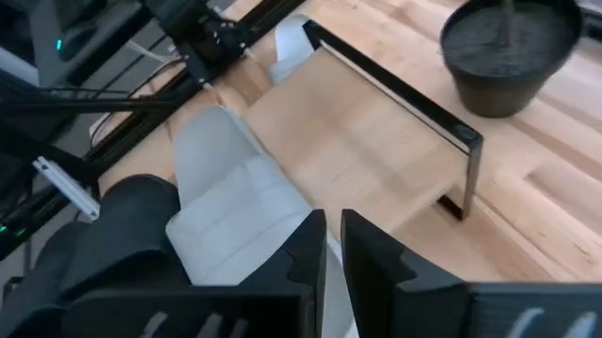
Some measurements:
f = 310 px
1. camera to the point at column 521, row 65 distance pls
290 mm
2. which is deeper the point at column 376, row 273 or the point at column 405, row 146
The point at column 405, row 146
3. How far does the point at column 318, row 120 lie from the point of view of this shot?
277 mm
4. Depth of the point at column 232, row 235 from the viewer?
192 mm
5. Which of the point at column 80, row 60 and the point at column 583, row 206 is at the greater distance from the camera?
The point at column 80, row 60
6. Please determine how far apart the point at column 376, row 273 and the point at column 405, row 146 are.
180 mm
